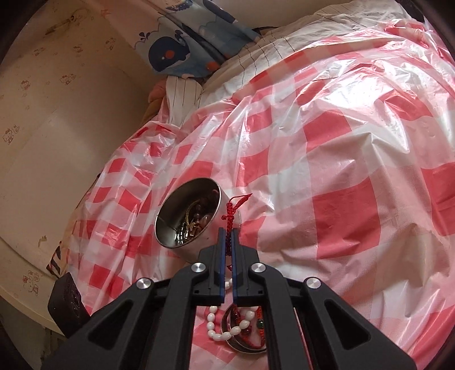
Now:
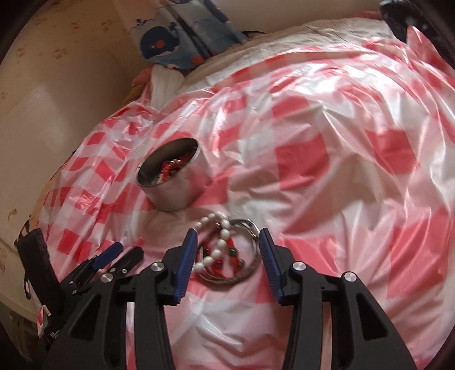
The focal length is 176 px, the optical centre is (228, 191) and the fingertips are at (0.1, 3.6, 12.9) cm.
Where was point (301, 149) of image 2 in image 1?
[344, 200]
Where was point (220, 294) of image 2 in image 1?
[247, 362]
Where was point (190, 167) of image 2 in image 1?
[213, 221]
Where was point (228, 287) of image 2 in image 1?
[255, 358]
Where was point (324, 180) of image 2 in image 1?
[372, 250]
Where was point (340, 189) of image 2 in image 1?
[388, 266]
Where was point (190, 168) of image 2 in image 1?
[214, 222]
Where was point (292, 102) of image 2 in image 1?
[327, 120]
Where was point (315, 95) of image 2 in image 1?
[354, 110]
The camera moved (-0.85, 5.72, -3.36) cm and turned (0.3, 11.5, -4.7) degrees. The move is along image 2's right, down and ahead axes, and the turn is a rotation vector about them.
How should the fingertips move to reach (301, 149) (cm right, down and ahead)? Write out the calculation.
In image 1: (344, 200)
Lens distortion: too large to triangulate
Estimated depth ≈ 16.6 cm
Right of the camera ≈ 7.4 cm
Down from the camera ≈ -4.2 cm
Offset = (right, down, depth) − fingertips = (7.4, -4.2, 16.6) − (0.1, 3.6, 12.9) = (7.3, -7.8, 3.7) cm
Between the fingers? no
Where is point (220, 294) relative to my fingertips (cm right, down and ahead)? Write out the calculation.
In image 1: (247, 362)
Lens distortion: too large to triangulate
Estimated depth ≈ 12.0 cm
Right of the camera ≈ -0.6 cm
Down from the camera ≈ 8.0 cm
Offset = (right, down, depth) − fingertips = (-0.6, 8.0, 12.0) − (0.1, 3.6, 12.9) = (-0.7, 4.4, -0.9) cm
Between the fingers? no
